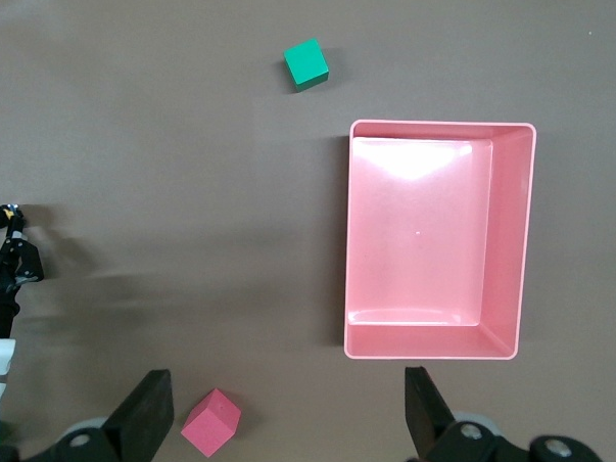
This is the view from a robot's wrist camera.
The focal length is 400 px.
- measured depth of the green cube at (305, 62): 545 millimeters
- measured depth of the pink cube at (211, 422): 605 millimeters
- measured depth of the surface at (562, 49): 580 millimeters
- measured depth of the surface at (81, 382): 666 millimeters
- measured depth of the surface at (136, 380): 664 millimeters
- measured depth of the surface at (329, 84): 594 millimeters
